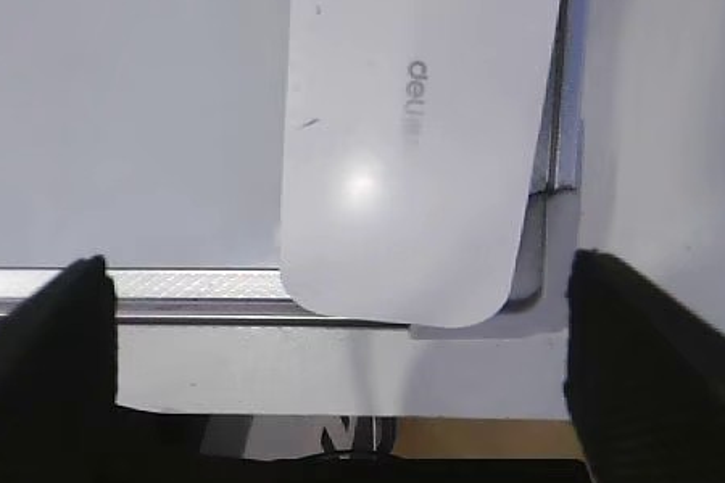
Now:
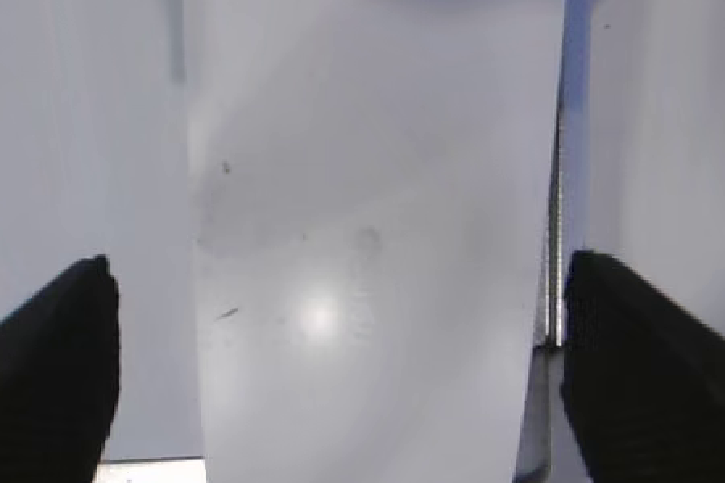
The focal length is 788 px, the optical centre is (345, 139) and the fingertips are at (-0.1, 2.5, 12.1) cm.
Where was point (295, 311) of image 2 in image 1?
[360, 124]
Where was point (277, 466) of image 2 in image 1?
[338, 254]
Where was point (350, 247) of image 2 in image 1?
[404, 75]
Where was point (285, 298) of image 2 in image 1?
[354, 113]
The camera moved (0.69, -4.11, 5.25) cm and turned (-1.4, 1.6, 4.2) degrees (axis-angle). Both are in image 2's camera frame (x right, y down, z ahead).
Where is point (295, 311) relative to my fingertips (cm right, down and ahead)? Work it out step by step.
Match in image 1: (360, 124)
Lens distortion: small
Without the rotation = (360, 124) rotated by (1.4, -1.6, -4.2) degrees = (336, 104)
Shift in y = 104 − 311 = -207 px
Pixels from centre = 104 − 139 = -35 px
Depth = (focal length × move down − pixels from centre × move ahead) / shift = (788 × (-4.11) − (-35) × 5.25) / (-207) = (-3238.68 − (-183.75)) / (-207) = -3054.93 / (-207) = 14.8 cm
Right of the camera = (x − centre x) × depth / focal length = (295 − 345) × 14.8 / 788 = -0.9 cm
Down from the camera = (y − centre y) × depth / focal length = (311 − 139) × 14.8 / 788 = 3.2 cm
Offset = (right, down, depth) − fingertips = (-0.9, 3.2, 14.8) − (-0.1, 2.5, 12.1) = (-0.8, 0.7, 2.7) cm
If I closed now, would that point be between the fingertips? no
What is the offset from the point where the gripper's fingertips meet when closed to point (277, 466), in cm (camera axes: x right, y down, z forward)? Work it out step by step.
Match in image 1: (338, 254)
Lens distortion: small
Without the rotation = (338, 254) rotated by (1.4, -1.6, -4.2) degrees = (324, 235)
Shift in y = 235 − 466 = -231 px
Pixels from centre = 235 − 139 = 96 px
Depth = (focal length × move down − pixels from centre × move ahead) / shift = (788 × (-4.11) − 96 × 5.25) / (-231) = (-3238.68 − 504) / (-231) = -3742.68 / (-231) = 16.2 cm
Right of the camera = (x − centre x) × depth / focal length = (277 − 345) × 16.2 / 788 = -1.4 cm
Down from the camera = (y − centre y) × depth / focal length = (466 − 139) × 16.2 / 788 = 6.7 cm
Offset = (right, down, depth) − fingertips = (-1.4, 6.7, 16.2) − (-0.1, 2.5, 12.1) = (-1.3, 4.2, 4.1) cm
If I closed now, would that point be between the fingertips? no
